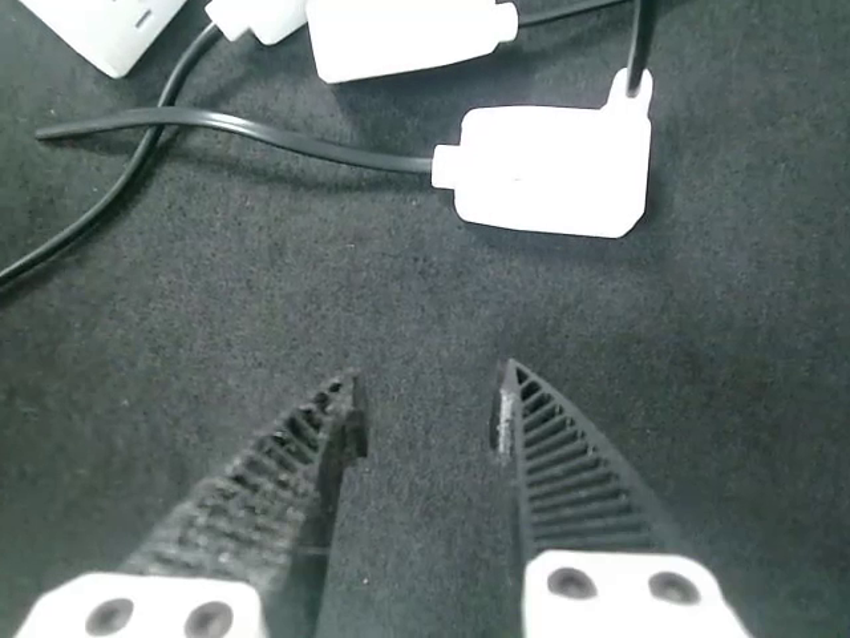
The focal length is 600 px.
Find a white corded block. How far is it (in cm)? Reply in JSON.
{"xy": [545, 169], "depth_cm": 15.5}
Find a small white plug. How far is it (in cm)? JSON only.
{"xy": [272, 20], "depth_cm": 17.6}
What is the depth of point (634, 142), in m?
0.151
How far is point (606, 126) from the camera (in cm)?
15.2
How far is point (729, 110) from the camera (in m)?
0.170
